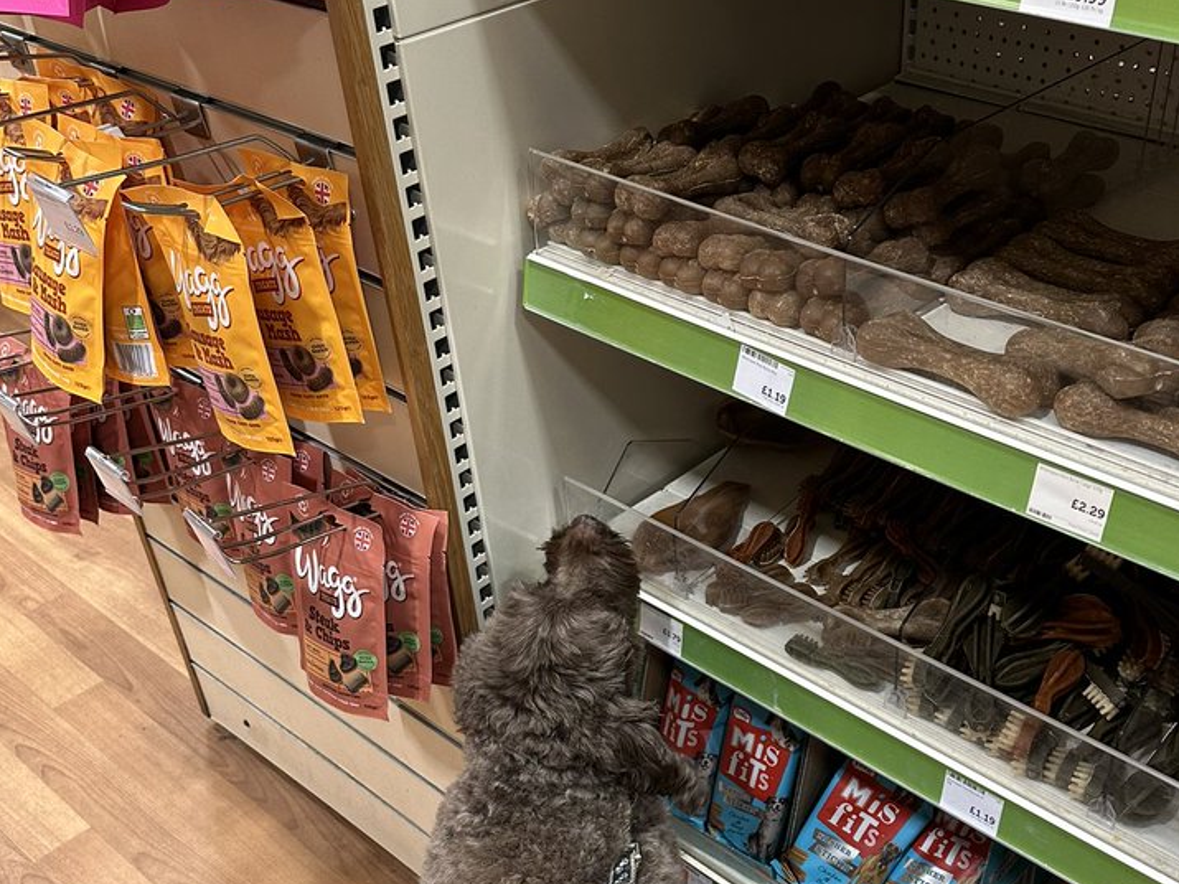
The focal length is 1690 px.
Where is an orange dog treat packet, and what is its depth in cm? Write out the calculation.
Position in the image: (220, 317)
Endpoints: (175, 185), (266, 452)
Span in the image = √((266 − 175)² + (452 − 185)²) = 282 px
Real span ≈ 19.1 cm
Depth = focal length × real span / span in the image = 1690 × 19.1 / 282 = 114.5 cm
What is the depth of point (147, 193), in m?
1.128
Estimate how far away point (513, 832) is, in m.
1.113
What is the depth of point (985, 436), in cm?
96.2
